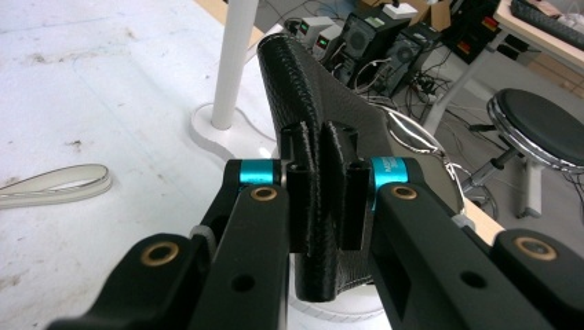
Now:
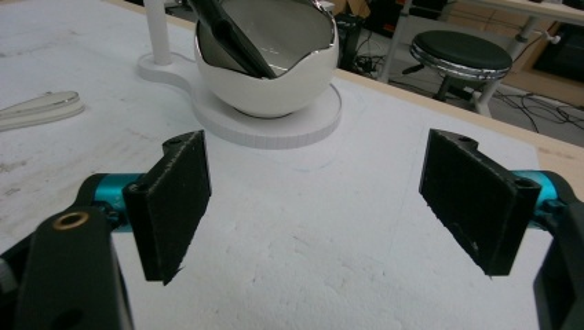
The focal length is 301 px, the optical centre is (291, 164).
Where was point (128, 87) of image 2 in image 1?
[172, 152]
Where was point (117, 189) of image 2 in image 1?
on the gripper
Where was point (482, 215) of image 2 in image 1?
on the gripper
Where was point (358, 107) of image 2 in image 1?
hidden
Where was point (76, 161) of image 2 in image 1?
[81, 291]
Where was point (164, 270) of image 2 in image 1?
on the gripper
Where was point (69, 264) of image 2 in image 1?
on the gripper
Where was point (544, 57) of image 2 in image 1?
out of view
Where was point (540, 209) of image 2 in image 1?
on the gripper
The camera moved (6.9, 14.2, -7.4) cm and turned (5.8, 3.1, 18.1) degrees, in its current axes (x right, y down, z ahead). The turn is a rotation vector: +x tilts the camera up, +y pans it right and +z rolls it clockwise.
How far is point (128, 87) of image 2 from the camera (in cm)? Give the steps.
Same point in image 1: (172, 152)
Lens distortion: small
With the camera's turn undone = (172, 152) rotated by (-5.8, -3.1, -18.1) degrees = (159, 223)
Shift in y = 223 − 87 = 136 px
Pixels from centre = 223 − 164 = 59 px
Depth = (focal length × move down − pixels from centre × move ahead) / shift = (301 × 14.2 − 59 × (-7.4)) / 136 = (4274.2 − (-436.6)) / 136 = 4710.8 / 136 = 34.6 cm
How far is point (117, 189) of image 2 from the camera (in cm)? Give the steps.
Same point in image 1: it moves with the camera, so can't triangulate
Depth by eye ≈ 8.2 cm
